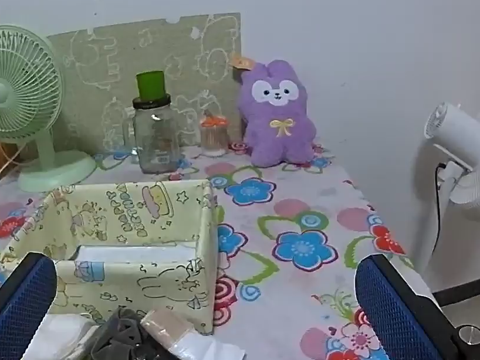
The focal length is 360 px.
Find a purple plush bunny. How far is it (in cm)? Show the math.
Position in the image: (271, 102)
Edges: (245, 119), (306, 108)
Apparent span = √((306 - 245)² + (119 - 108)²) = 62 px
Actual span ≈ 11.8 cm
Distance = focal length · actual span / apparent span = 360 · 11.8 / 62 = 68.5 cm
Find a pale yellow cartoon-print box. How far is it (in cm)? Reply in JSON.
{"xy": [164, 211], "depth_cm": 42.0}
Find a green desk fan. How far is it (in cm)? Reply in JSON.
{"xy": [10, 89], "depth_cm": 52.6}
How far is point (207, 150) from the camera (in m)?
0.739
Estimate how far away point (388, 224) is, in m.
0.884
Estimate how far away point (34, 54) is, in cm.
52.5
